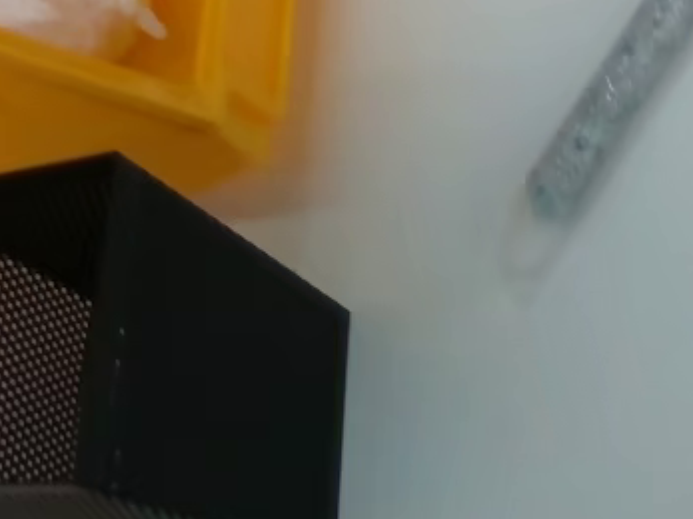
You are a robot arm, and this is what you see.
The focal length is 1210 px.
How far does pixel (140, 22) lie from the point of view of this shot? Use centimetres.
Depth: 39.6 cm.
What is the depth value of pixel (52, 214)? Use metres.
Approximately 0.285 m.
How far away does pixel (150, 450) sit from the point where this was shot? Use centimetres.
The depth is 25.2 cm.
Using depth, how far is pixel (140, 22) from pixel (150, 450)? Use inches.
Somewhere around 7.4 in.
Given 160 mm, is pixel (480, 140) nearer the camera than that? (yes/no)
No.
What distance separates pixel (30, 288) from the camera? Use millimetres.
Maybe 322 mm.
